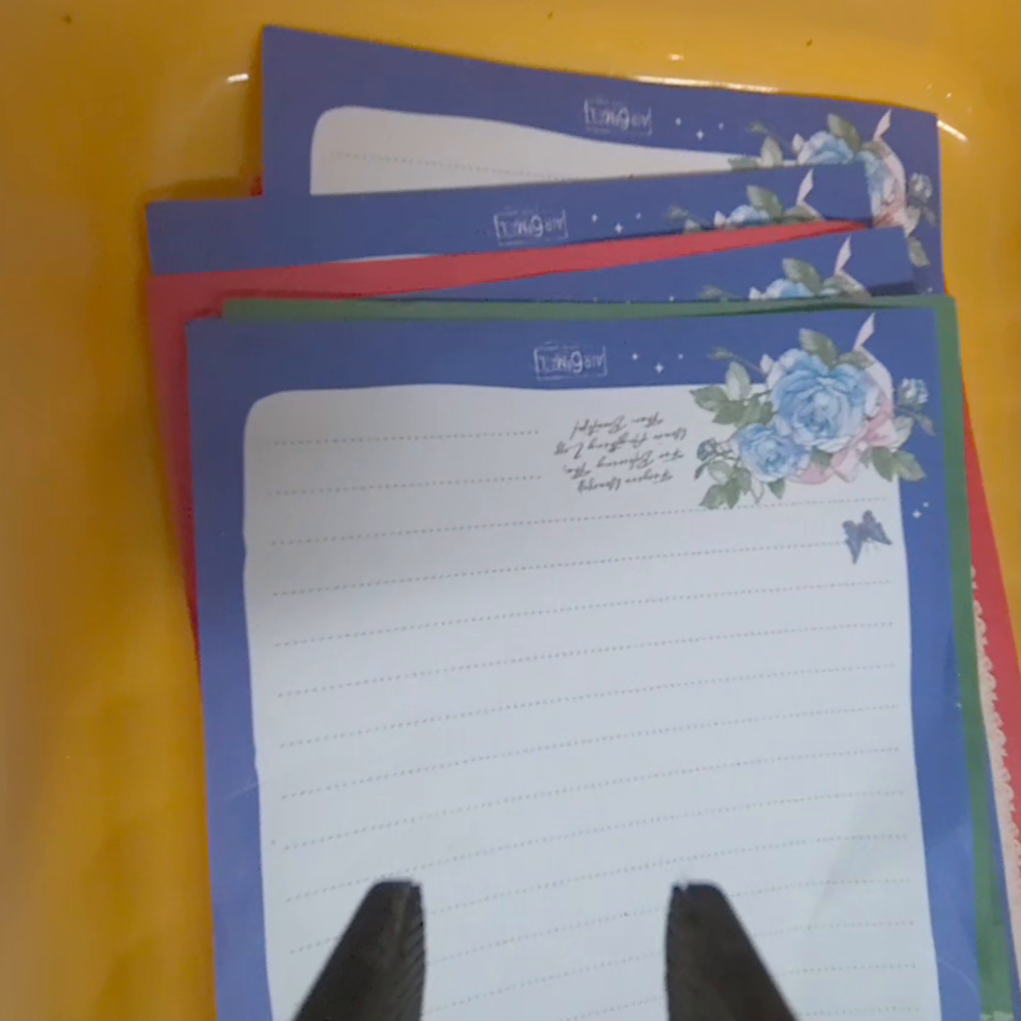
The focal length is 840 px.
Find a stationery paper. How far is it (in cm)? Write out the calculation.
Pixel: (487, 730)
Opposite edges: (209, 757), (964, 733)
Apparent size = √((964 − 209)² + (757 − 733)²) = 755 px
True size ≈ 17.6 cm
Distance = focal length × true size / apparent size = 840 × 17.6 / 755 = 19.6 cm
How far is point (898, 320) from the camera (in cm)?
20.2
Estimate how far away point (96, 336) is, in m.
0.160
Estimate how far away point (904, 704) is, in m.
0.208
